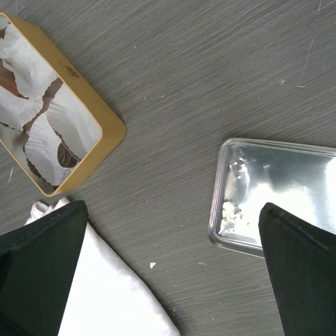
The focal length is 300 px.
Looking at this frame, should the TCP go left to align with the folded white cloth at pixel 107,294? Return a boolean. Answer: True
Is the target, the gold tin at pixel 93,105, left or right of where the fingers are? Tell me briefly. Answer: Left!
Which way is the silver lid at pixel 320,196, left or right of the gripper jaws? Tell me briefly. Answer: Easy: right.
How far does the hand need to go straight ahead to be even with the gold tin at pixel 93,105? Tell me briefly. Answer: Around 18.6 centimeters to go.
